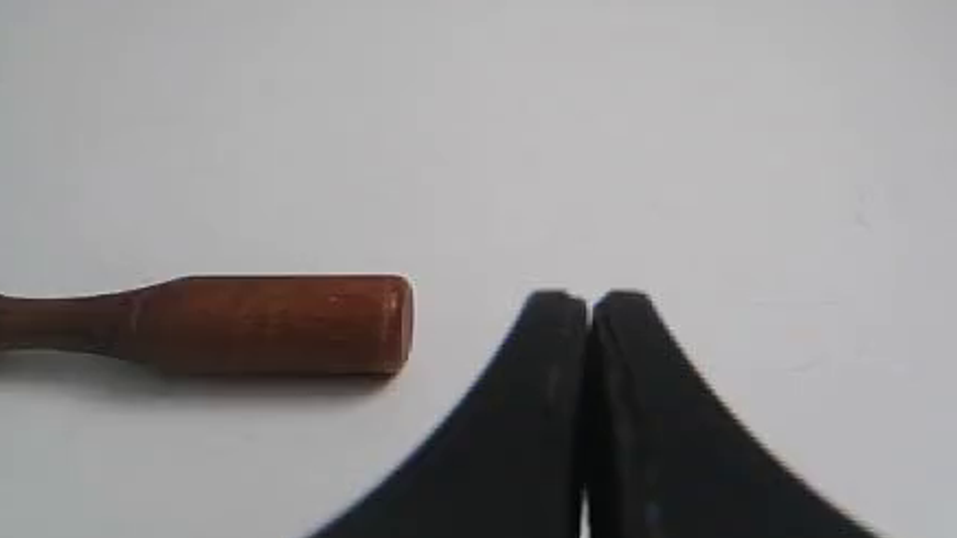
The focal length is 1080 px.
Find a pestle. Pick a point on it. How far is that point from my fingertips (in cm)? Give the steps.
Where the fingertips would meet: pixel (586, 428), depth ≈ 12.0 cm
Pestle: pixel (176, 328), depth ≈ 33.6 cm
Ahead = object depth − fingertip depth = 33.6 − 12.0 = 21.6 cm
Right of the fingertips ≈ -12.4 cm
Down from the fingertips ≈ 2.9 cm
Total distance = √(ahead² + right² + down²) = √(21.6² + (-12.4)² + 2.9²) = 25.1 cm
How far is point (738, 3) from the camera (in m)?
0.569
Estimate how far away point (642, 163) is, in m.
0.452
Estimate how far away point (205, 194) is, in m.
0.432
